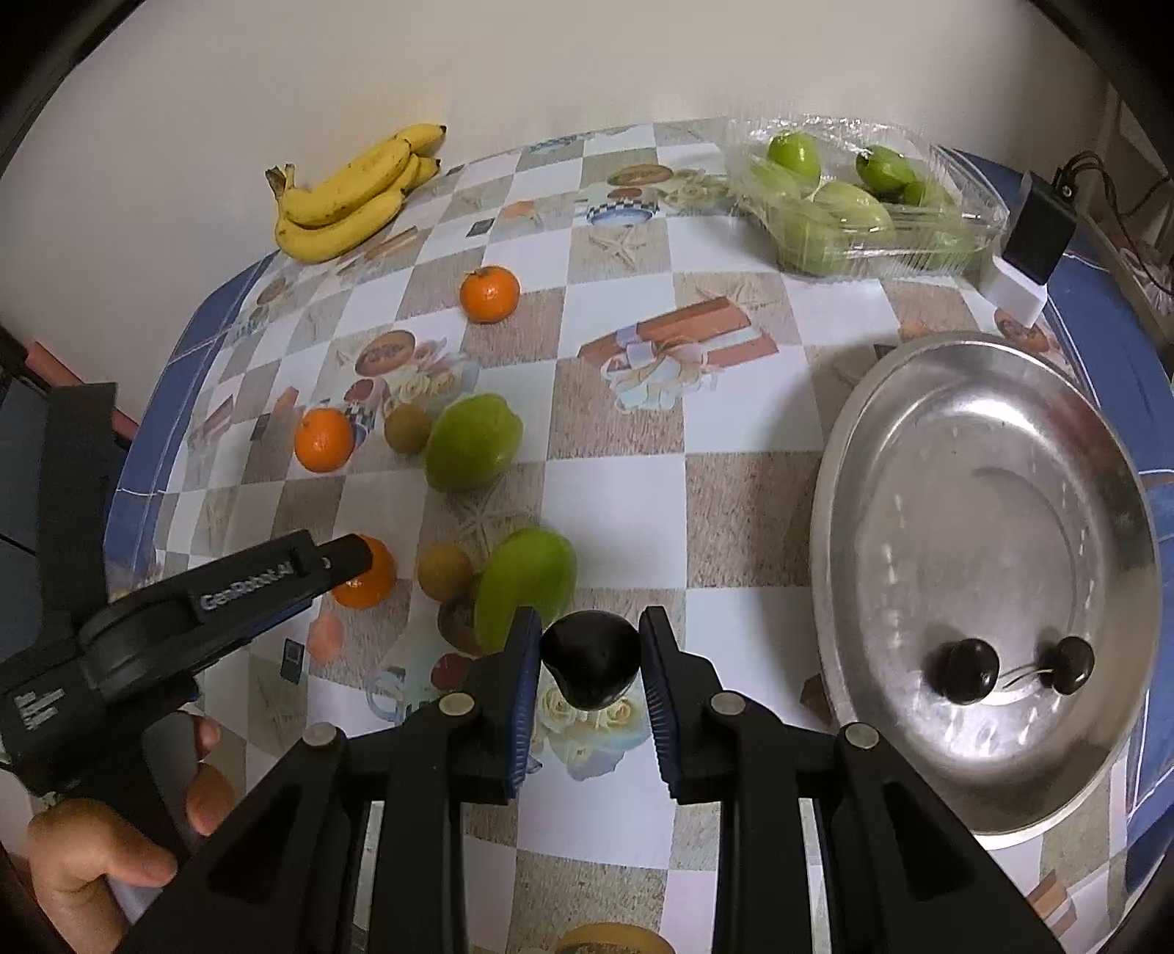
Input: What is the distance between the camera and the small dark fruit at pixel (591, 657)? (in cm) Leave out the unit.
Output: 10.8
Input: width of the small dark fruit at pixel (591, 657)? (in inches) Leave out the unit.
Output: 1.0
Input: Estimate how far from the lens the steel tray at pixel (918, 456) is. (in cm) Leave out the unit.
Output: 16.7
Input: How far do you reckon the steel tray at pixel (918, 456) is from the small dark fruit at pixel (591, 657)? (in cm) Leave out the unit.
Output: 17.6
